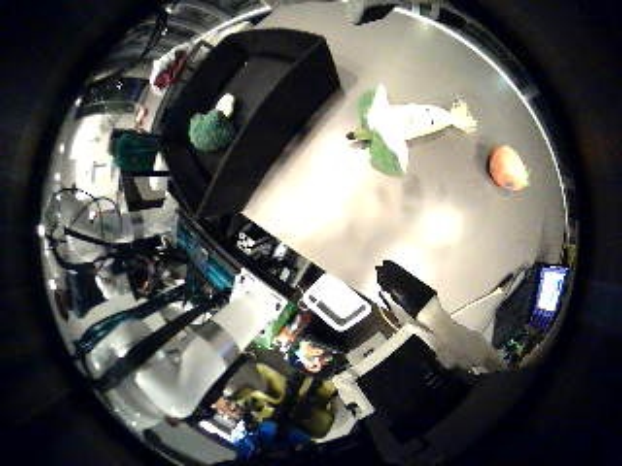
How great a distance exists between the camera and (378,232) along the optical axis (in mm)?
273

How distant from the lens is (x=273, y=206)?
1.122 feet

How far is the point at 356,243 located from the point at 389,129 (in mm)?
223

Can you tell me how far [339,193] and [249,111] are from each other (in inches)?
12.81

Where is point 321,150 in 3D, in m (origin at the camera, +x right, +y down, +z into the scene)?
(0.028, -0.166, 0.281)

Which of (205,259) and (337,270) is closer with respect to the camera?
(337,270)

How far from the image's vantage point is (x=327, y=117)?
26.1cm

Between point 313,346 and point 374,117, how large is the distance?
1.351m

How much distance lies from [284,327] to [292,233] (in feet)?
3.577

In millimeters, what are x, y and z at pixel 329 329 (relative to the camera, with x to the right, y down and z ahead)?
(189, 887, 1139)

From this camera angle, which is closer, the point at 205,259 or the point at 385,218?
the point at 385,218

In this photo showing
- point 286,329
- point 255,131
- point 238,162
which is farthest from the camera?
point 286,329

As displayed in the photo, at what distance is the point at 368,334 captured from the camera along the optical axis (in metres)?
1.026

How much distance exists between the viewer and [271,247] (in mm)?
757

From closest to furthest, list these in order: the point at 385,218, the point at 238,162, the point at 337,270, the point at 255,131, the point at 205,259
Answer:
the point at 255,131
the point at 238,162
the point at 385,218
the point at 337,270
the point at 205,259

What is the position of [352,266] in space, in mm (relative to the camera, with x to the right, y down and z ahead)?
(96, 80, 303)

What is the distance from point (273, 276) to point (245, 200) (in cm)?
20.3

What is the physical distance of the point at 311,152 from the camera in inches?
11.34

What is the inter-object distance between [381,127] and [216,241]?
0.457 m

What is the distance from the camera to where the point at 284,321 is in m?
1.052

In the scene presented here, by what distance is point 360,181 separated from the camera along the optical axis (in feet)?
0.877

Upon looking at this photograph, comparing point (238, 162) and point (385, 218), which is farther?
point (385, 218)

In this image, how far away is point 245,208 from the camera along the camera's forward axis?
1.216ft
